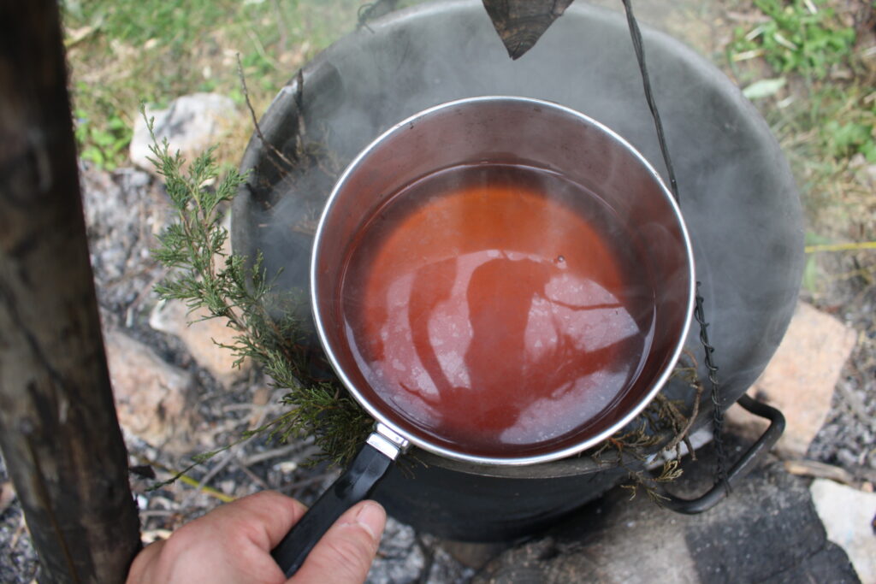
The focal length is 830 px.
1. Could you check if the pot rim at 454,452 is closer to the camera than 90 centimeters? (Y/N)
Y.
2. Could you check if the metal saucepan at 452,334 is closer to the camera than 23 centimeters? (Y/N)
N.
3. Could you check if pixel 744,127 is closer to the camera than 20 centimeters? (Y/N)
N.
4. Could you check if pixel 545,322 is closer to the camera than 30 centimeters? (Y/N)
N.
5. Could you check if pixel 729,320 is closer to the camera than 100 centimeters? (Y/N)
Y.
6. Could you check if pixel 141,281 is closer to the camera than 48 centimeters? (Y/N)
N.
